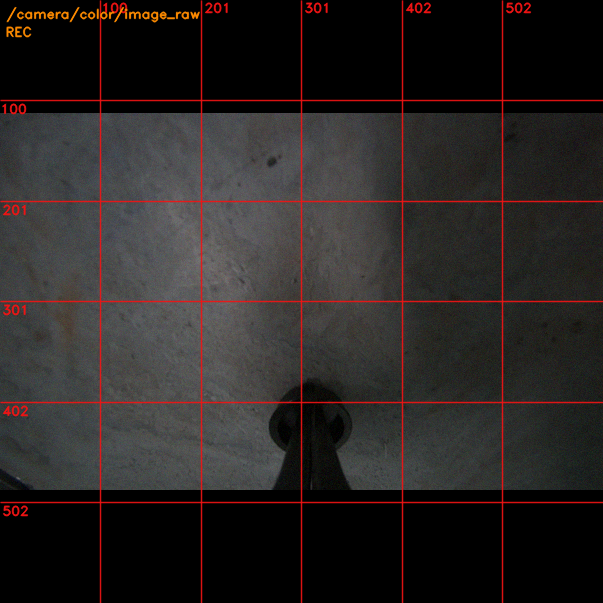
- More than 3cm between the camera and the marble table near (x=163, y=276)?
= yes
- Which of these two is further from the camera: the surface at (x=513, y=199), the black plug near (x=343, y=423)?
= black plug near (x=343, y=423)
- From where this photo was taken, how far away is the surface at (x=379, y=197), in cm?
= 7.0
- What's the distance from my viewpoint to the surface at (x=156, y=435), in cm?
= 10.2
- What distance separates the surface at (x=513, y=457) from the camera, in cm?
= 12.2
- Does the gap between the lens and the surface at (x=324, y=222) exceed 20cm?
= no
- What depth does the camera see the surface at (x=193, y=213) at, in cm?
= 7.0
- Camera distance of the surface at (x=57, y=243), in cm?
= 7.2
